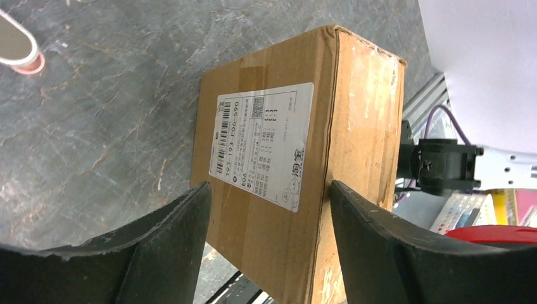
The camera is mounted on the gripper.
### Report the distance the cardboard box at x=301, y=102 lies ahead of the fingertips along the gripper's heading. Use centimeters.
4.2 centimeters.

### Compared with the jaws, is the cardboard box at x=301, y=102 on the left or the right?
Right.

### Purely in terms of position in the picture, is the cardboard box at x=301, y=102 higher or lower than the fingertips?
Higher.

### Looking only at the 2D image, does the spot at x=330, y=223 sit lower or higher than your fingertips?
Lower.

